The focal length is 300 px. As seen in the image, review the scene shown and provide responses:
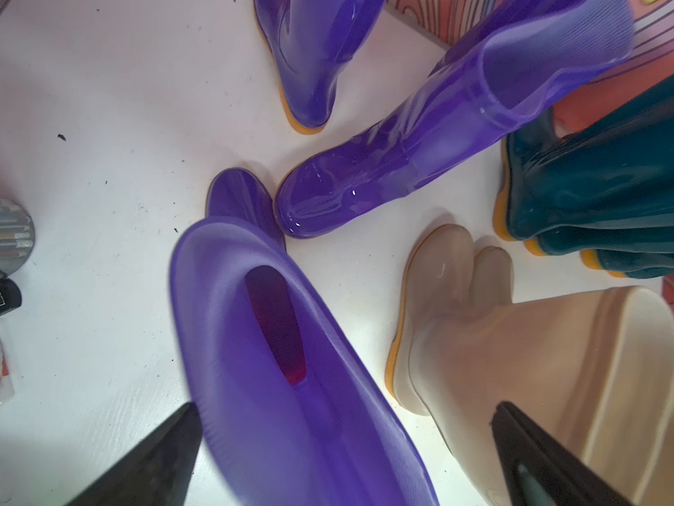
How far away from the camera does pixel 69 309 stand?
31.6cm

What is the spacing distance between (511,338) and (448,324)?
78mm

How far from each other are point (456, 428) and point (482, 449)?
0.107 feet

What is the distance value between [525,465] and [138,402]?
1.211ft

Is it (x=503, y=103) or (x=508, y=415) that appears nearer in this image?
(x=508, y=415)

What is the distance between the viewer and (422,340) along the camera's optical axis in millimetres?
330

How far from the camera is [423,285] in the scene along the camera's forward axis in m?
0.393

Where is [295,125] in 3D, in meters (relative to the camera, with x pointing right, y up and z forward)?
(-0.054, 0.159, 0.399)

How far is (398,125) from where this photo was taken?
306mm

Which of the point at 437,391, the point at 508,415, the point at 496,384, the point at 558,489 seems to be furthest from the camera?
the point at 437,391

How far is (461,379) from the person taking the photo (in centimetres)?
25.6

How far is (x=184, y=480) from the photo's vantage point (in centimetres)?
8.9

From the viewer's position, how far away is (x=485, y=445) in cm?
21.0

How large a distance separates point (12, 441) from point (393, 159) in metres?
0.448

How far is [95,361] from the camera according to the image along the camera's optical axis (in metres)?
0.317

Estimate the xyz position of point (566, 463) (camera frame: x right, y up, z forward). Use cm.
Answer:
(5.3, -4.5, 6.8)

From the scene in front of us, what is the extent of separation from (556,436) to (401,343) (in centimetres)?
22.1

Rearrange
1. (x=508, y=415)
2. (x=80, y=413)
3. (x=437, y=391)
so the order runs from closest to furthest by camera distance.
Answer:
(x=508, y=415) → (x=437, y=391) → (x=80, y=413)

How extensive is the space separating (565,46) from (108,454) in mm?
509

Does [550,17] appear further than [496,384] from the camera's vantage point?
No

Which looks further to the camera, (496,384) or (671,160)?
(671,160)

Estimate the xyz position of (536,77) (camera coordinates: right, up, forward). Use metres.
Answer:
(0.130, 0.107, 0.190)

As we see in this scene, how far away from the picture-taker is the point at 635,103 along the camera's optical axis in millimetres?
325
